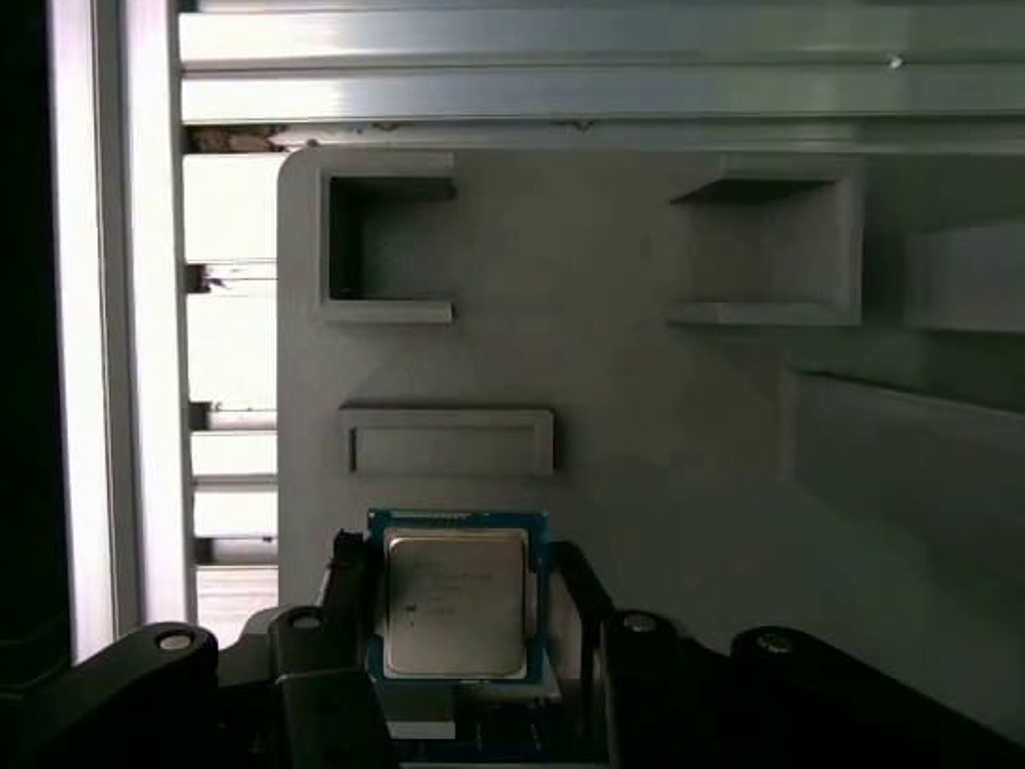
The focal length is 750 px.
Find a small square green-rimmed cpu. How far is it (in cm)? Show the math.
Position in the image: (459, 617)
Endpoints: (457, 514), (457, 681)
Apparent span = 681 - 514 = 167 px
Actual span ≈ 3.4 cm
Depth = focal length * actual span / apparent span = 750 * 3.4 / 167 = 15.3 cm
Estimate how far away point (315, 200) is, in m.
0.169
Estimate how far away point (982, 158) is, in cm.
20.7
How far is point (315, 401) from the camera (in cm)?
20.8
